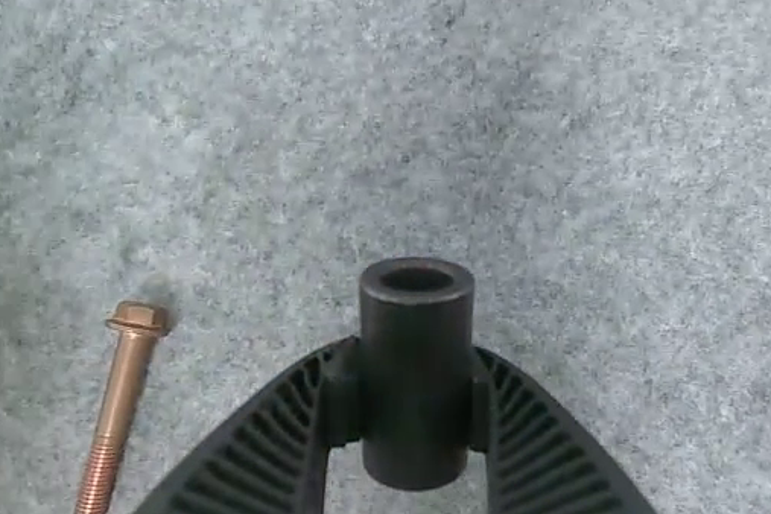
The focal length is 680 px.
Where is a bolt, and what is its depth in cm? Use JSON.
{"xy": [119, 409], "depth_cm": 23.6}
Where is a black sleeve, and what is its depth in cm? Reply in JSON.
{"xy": [414, 342], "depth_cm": 10.6}
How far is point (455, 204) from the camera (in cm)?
24.5
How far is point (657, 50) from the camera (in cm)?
24.8
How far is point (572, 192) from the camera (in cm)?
24.1
